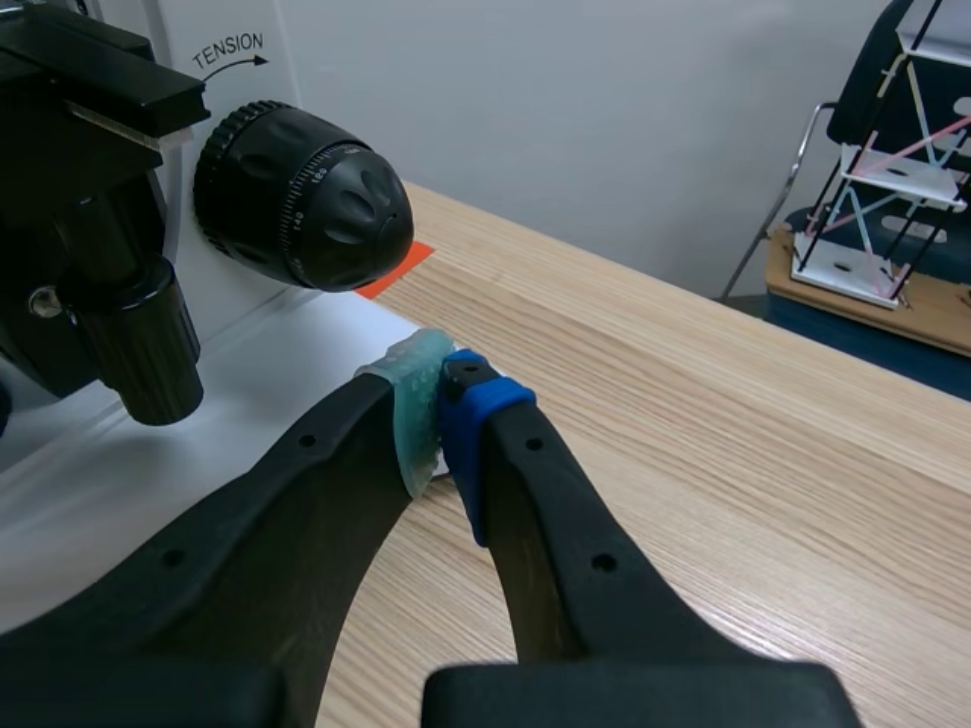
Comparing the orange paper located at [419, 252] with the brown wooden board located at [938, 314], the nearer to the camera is the orange paper.
